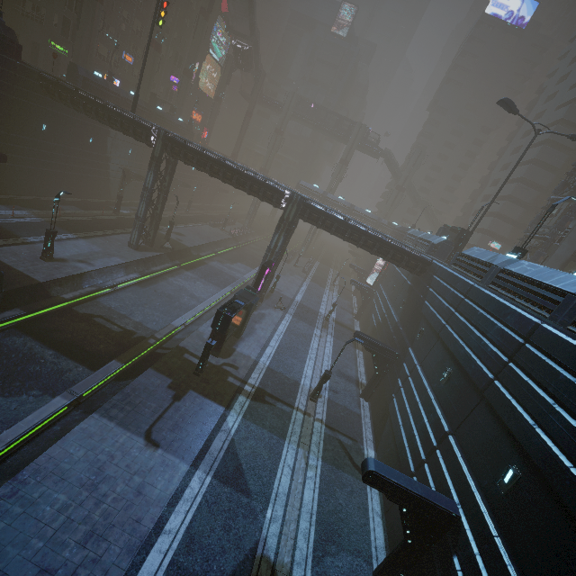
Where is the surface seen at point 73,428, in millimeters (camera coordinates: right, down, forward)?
(-9276, 6087, 12445)

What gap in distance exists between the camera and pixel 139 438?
1288 cm

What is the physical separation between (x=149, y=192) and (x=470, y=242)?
172 ft

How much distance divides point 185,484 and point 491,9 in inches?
3997

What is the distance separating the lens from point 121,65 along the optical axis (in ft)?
150

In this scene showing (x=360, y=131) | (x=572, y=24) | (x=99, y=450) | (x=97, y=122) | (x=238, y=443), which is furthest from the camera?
(x=572, y=24)

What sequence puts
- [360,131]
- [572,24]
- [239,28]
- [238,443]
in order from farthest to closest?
1. [572,24]
2. [360,131]
3. [239,28]
4. [238,443]

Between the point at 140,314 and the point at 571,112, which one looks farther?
the point at 571,112

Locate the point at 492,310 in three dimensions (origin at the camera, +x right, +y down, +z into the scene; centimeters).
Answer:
(988, 111, 1389)

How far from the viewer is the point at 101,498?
34.2ft

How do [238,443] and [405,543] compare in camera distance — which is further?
[238,443]

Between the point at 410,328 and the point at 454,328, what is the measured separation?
20.9ft

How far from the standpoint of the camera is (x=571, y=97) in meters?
43.4

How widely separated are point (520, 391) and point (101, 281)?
91.0ft

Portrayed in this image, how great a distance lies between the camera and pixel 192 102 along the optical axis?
63.8 meters

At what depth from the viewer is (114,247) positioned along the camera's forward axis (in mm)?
28625

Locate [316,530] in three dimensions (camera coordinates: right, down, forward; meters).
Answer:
(1.24, 10.61, 12.60)

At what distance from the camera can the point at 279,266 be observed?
4772 centimetres

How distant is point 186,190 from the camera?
5866 centimetres

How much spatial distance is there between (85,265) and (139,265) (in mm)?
5348

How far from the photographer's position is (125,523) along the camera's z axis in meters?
10.1

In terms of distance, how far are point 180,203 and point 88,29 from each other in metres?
28.3

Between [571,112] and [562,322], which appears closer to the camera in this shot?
[562,322]
